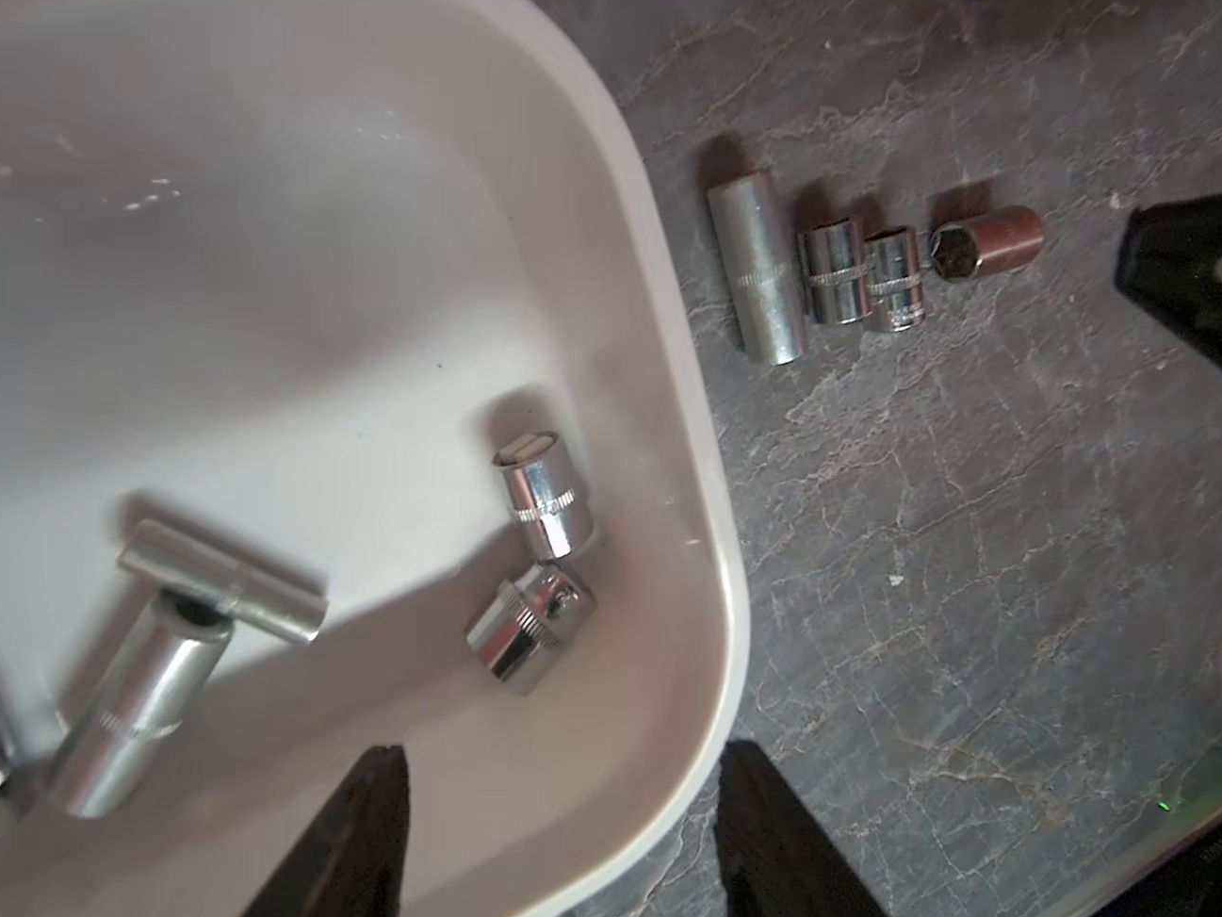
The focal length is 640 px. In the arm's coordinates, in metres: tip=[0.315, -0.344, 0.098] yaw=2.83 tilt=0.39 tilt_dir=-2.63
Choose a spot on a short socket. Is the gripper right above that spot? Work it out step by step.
Short socket: pixel (545, 488)
Spot straight below the gripper: (479, 556)
Gap right in the image ≈ 0.016 m
Gap up in the image ≈ 0.019 m
Image right, in the arm's axes = (cos(yaw), sin(yaw)) = (cos(2.83), sin(2.83)) = (-0.952, 0.307)
Image up, in the arm's axes = (-sin(yaw), cos(yaw)) = (-0.307, -0.952)
Move = gap right * image right + gap up * image up = 0.016 * (-0.952, 0.307) + 0.019 * (-0.307, -0.952) = (-0.021, -0.013) m
Goal = tip + move = (0.315, -0.344) + (-0.021, -0.013) = (0.294, -0.357) m
Length of the move = sqrt((-0.021)^2 + (-0.013)^2) = 0.025 m
Lined up (within 0.02 m)? 0.025 >= 0.02, so no
